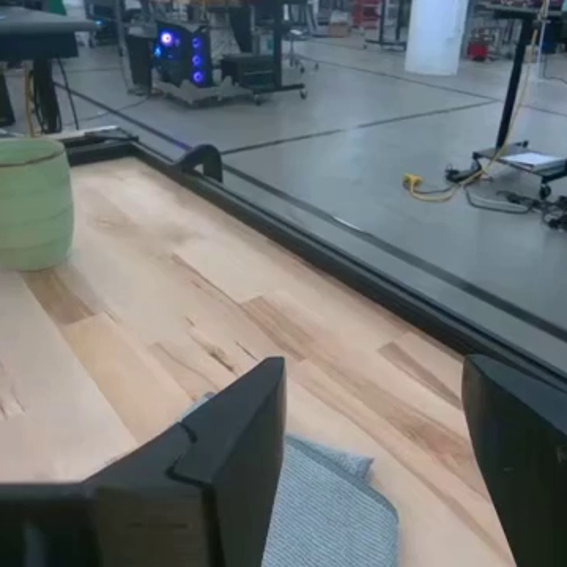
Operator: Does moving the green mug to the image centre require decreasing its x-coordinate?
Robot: no
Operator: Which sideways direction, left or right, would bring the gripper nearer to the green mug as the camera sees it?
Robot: left
